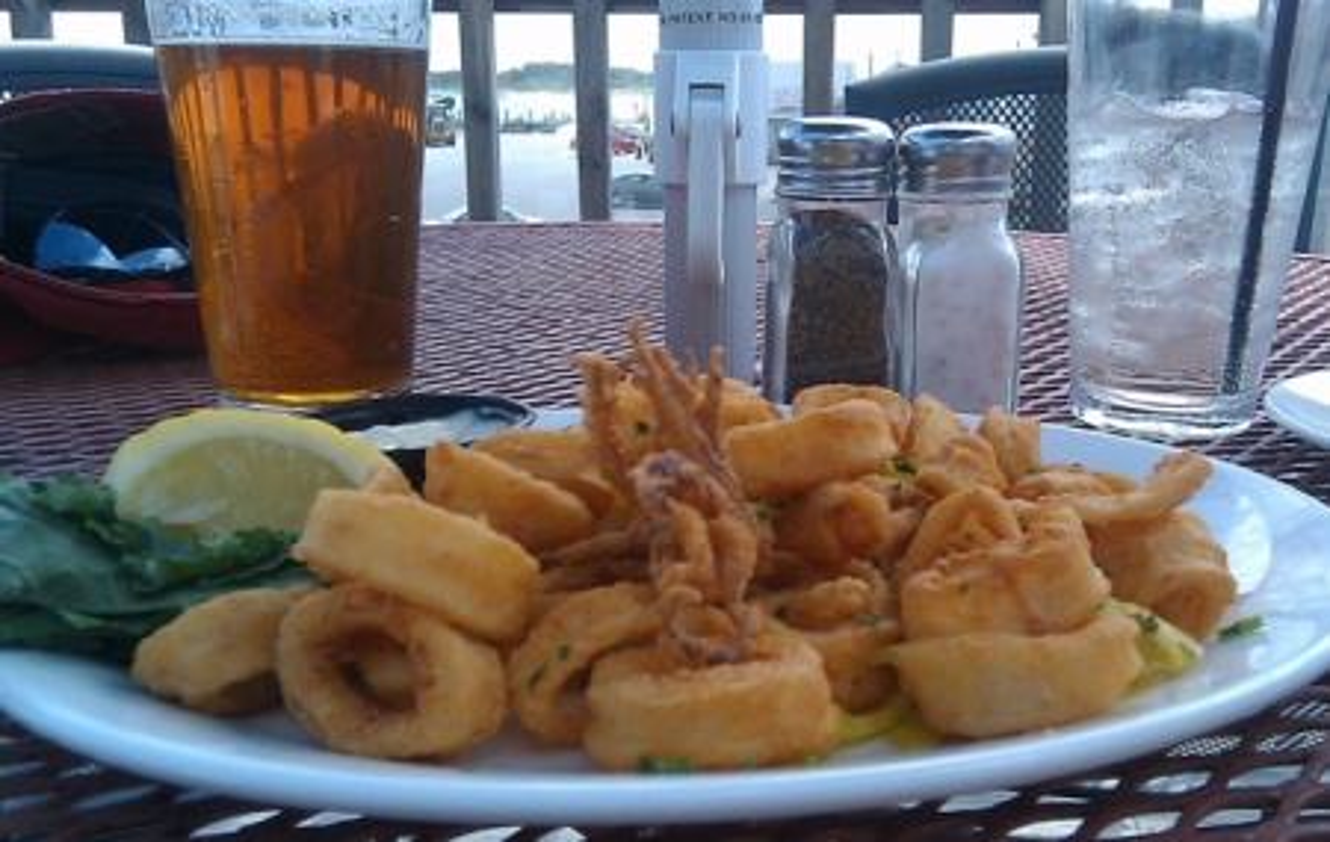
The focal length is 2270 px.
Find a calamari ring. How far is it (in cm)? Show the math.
Pixel: (710, 707)
Opposite edges: (592, 713), (831, 704)
Size in the image = √((831 - 592)² + (713 - 704)²) = 239 px
Physical size ≈ 5.0 cm
Distance from the camera = focal length · physical size / size in the image = 2270 · 5.0 / 239 = 47.5 cm
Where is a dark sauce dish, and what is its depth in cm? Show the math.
Pixel: (424, 423)
Opposite edges: (311, 415), (533, 415)
Size in the image = 533 - 311 = 222 px
Physical size ≈ 6.3 cm
Distance from the camera = focal length · physical size / size in the image = 2270 · 6.3 / 222 = 64.4 cm
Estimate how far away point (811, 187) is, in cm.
73.6
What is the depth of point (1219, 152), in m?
0.71
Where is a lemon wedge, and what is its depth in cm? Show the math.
Pixel: (234, 471)
Opposite edges: (104, 480), (385, 456)
Size in the image = √((385 - 104)² + (480 - 456)²) = 282 px
Physical size ≈ 7.2 cm
Distance from the camera = focal length · physical size / size in the image = 2270 · 7.2 / 282 = 58.0 cm
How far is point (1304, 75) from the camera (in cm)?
70.6
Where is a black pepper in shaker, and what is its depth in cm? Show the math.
Pixel: (829, 258)
Opposite edges: (823, 382), (837, 119)
Size in the image = √((837 - 823)² + (382 - 119)²) = 263 px
Physical size ≈ 8.6 cm
Distance from the camera = focal length · physical size / size in the image = 2270 · 8.6 / 263 = 74.2 cm
